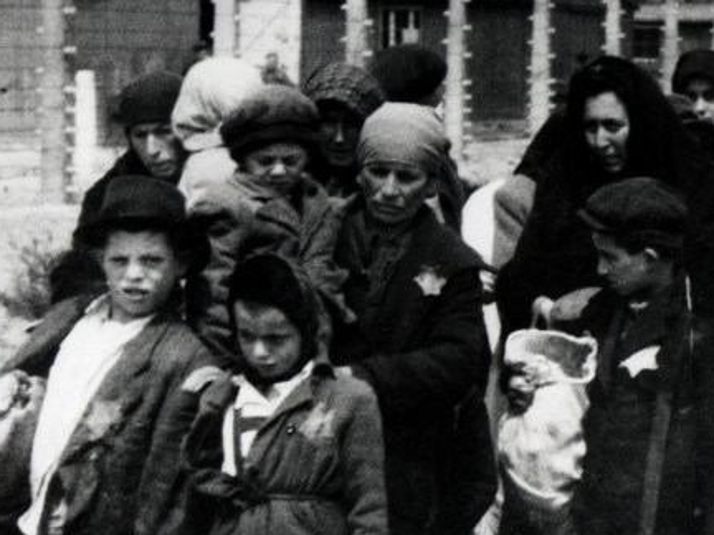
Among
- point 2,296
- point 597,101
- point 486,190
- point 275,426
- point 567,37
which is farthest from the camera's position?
point 567,37

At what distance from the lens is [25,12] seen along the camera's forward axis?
2176 centimetres

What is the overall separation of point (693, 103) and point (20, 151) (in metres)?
10.1

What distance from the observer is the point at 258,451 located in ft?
14.0

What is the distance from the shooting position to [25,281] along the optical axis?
976 centimetres

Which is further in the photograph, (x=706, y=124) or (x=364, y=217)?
(x=706, y=124)

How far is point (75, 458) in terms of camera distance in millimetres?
4284

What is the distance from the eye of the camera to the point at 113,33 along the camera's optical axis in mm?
23745

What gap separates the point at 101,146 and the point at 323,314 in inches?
546

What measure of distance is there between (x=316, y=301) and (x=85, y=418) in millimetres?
568

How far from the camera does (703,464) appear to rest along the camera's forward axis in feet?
15.8

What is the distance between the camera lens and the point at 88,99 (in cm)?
1271

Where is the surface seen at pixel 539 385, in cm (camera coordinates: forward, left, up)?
(493, -47, -30)

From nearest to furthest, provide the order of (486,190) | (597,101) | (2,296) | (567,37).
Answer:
(597,101), (486,190), (2,296), (567,37)

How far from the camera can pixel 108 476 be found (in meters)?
4.28

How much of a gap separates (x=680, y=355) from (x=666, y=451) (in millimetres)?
244

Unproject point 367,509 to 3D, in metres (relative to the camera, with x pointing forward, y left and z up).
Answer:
(4.28, -0.02, -0.53)

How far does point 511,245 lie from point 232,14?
5.25m

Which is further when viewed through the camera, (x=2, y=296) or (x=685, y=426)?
(x=2, y=296)

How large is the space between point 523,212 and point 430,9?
25.5 meters

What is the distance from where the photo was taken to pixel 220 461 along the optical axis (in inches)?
169

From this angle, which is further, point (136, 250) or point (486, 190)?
point (486, 190)

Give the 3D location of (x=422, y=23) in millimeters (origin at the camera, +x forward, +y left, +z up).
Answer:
(31106, -1045, 3884)
